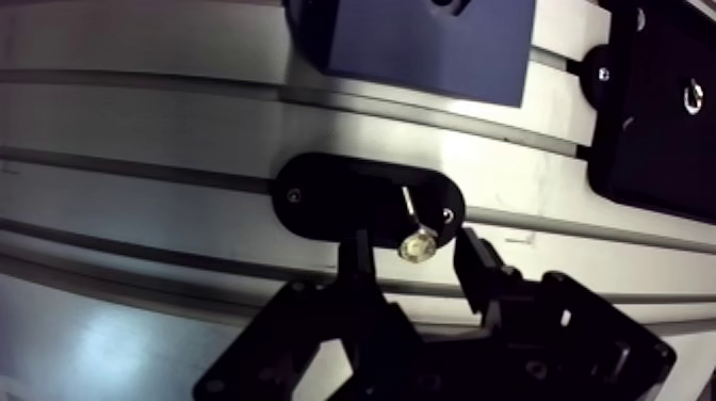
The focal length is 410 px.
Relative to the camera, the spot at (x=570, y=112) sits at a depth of 22 centimetres.
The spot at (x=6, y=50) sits 18 centimetres from the camera.
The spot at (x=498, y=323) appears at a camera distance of 11 centimetres.
